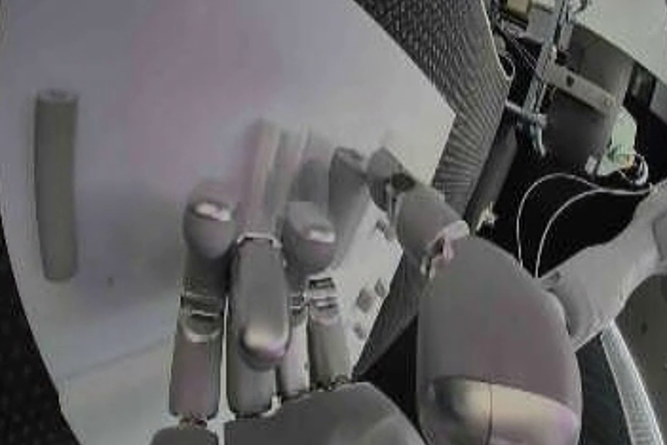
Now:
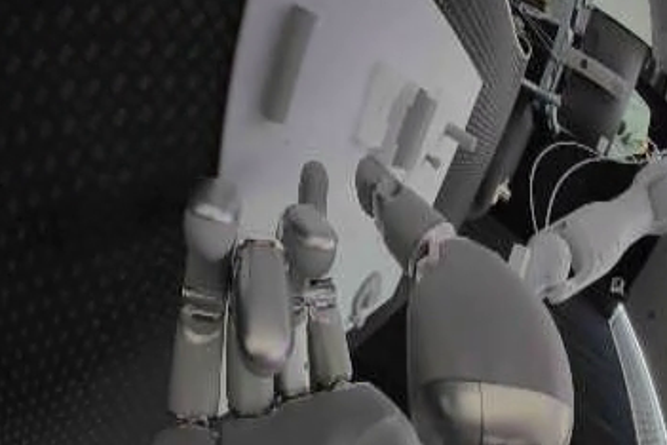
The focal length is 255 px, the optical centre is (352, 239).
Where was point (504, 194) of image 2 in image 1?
[489, 219]
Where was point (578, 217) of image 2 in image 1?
[574, 266]
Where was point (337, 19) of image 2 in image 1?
[164, 78]
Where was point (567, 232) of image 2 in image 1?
[561, 285]
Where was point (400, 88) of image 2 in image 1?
[319, 152]
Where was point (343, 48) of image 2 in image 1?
[185, 121]
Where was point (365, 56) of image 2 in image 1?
[238, 120]
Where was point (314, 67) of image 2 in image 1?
[136, 167]
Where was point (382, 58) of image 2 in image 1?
[275, 115]
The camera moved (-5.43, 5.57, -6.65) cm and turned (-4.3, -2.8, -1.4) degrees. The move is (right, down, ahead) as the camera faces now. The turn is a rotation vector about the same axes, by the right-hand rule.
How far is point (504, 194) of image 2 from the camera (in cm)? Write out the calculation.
Match in image 1: (489, 219)
Lens distortion: too large to triangulate
Estimated depth ≈ 156.6 cm
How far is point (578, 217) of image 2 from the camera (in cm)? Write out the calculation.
Match in image 1: (574, 266)
Lens distortion: too large to triangulate
Estimated depth ≈ 36.4 cm
